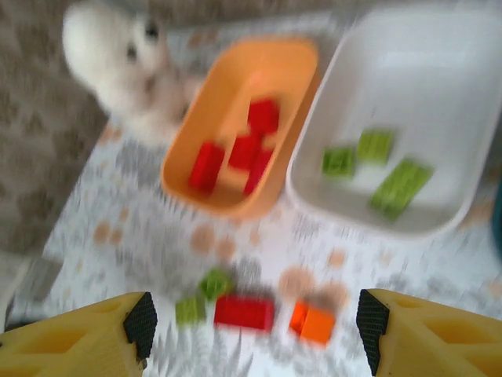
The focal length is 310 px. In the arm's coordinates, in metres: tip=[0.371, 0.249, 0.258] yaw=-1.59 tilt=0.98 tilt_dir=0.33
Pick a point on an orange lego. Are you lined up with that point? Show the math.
Orange lego: pixel (312, 323)
Going straight down, the gripper lands at: (372, 325)
Gap right in the picture ≈ -0.051 m
Gap up in the picture ≈ 0.003 m
Picture right, in the arm's axes = (cos(yaw), sin(yaw)) = (cos(-1.59), sin(-1.59)) = (-0.019, -1.000)
Picture up, in the arm's axes = (-sin(yaw), cos(yaw)) = (1.000, -0.019)
Move = gap right × picture right + gap up × picture up = -0.051 × (-0.019, -1.000) + 0.003 × (1.000, -0.019) = (0.004, 0.051) m
Target = tip + move = (0.371, 0.249) + (0.004, 0.051) = (0.375, 0.300) m
Distance to move = √(0.004² + 0.051²) = 0.051 m
Lined up (within 0.02 m)? 0.051 ≥ 0.02, so no
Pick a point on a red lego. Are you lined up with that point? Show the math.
Red lego: pixel (236, 310)
Going straight down, the gripper lands at: (372, 325)
Gap right in the picture ≈ -0.136 m
Gap up in the picture ≈ 0.019 m
Picture right, in the arm's axes = (cos(yaw), sin(yaw)) = (cos(-1.59), sin(-1.59)) = (-0.019, -1.000)
Picture up, in the arm's axes = (-sin(yaw), cos(yaw)) = (1.000, -0.019)
Move = gap right × picture right + gap up × picture up = -0.136 × (-0.019, -1.000) + 0.019 × (1.000, -0.019) = (0.022, 0.136) m
Target = tip + move = (0.371, 0.249) + (0.022, 0.136) = (0.393, 0.385) m
Distance to move = √(0.022² + 0.136²) = 0.138 m
Lined up (within 0.02 m)? 0.138 ≥ 0.02, so no
